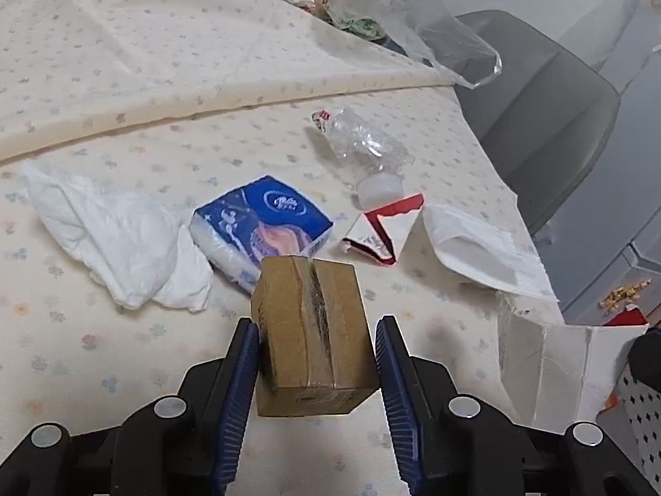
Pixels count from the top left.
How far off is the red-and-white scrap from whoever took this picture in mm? 275 mm
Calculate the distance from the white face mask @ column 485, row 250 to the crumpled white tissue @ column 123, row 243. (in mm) 196 mm
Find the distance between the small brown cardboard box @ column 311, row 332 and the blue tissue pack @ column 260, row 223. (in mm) 109 mm
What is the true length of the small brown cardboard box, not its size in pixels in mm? 50 mm
